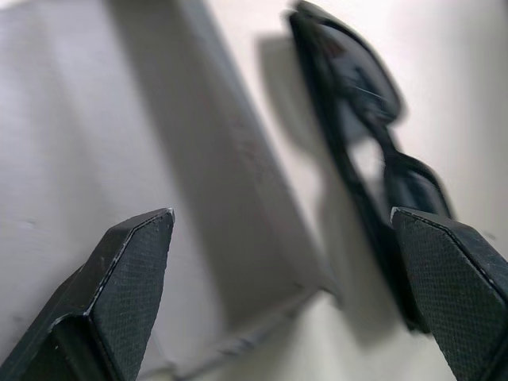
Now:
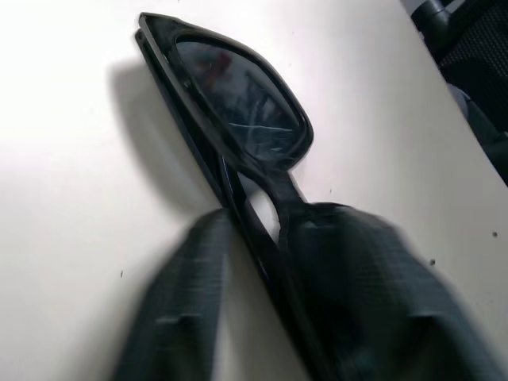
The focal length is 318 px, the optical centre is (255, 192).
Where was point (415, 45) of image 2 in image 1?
out of view
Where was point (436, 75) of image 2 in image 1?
out of view
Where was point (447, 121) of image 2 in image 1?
out of view
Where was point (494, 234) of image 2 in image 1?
out of view
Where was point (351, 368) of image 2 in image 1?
on the gripper
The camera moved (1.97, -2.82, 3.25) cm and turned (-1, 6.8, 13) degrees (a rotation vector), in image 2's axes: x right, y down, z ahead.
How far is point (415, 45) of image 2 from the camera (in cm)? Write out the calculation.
Match in image 1: out of view, so can't triangulate
Depth ~ 16.4 cm
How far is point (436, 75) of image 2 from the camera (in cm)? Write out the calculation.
Match in image 1: out of view, so can't triangulate
Depth ~ 16.1 cm
